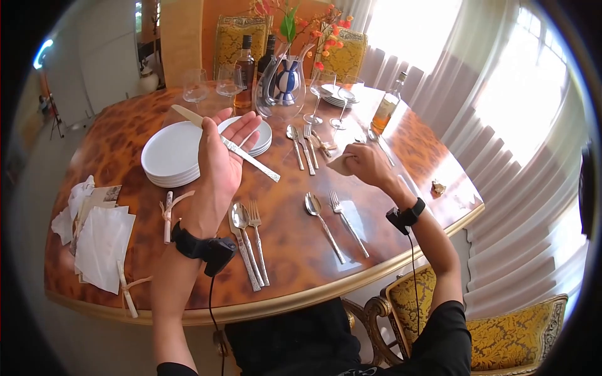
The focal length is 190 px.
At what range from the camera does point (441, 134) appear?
6.752 feet

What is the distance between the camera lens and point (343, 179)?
22.28 inches

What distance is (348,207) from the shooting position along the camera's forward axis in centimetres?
50.1

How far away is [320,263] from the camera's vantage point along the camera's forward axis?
15.93 inches

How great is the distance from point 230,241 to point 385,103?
0.789m

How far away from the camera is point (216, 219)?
0.817ft

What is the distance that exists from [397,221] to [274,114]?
0.601m

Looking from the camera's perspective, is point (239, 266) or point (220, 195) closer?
point (220, 195)

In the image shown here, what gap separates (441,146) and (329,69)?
108.1cm

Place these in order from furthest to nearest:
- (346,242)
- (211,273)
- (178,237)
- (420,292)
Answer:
(420,292)
(346,242)
(211,273)
(178,237)

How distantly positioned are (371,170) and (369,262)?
224mm

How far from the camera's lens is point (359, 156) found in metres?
0.389

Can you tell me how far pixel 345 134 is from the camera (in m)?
0.713

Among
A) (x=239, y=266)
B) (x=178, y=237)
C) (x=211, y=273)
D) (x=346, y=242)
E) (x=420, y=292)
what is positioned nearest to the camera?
(x=178, y=237)

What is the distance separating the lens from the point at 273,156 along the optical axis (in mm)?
580

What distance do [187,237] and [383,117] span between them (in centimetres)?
84.2

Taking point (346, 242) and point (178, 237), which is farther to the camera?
point (346, 242)

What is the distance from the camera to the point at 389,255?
0.448 metres

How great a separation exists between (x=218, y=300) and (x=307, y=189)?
0.353 m

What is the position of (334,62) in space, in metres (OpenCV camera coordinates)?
(0.292, -1.088, 1.357)

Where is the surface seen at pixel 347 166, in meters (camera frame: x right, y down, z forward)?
(0.106, -0.052, 0.419)

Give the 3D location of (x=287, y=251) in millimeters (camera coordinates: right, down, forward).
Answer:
(-27, 133, 405)
